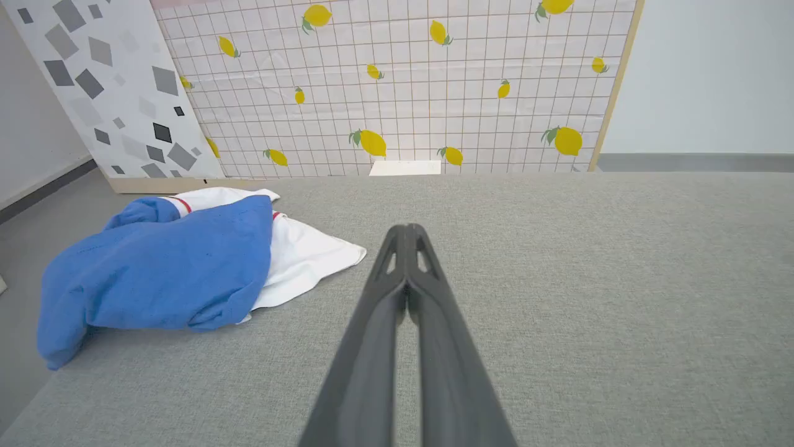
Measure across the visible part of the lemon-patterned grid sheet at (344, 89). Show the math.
Physical size ≈ 123.9 cm
Edges: (187, 89), (611, 89)
Apparent size = 611 - 187 = 424 px
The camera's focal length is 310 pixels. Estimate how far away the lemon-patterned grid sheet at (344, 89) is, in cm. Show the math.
Depth = focal length × physical size / apparent size = 310 × 123.9 / 424 = 90.6 cm
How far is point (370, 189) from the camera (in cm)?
44.5
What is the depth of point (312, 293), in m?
0.29
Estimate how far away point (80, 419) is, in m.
0.22
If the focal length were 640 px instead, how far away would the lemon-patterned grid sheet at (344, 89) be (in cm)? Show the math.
Depth = focal length × physical size / apparent size = 640 × 123.9 / 424 = 187.0 cm
